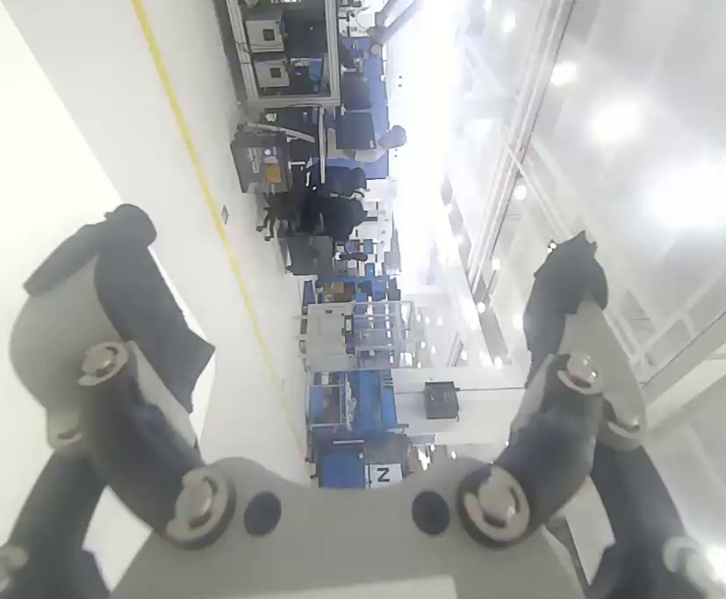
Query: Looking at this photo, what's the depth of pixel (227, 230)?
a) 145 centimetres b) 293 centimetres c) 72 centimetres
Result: b) 293 centimetres
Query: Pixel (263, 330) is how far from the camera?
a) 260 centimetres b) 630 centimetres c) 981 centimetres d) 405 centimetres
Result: d) 405 centimetres
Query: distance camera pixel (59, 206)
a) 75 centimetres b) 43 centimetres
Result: b) 43 centimetres
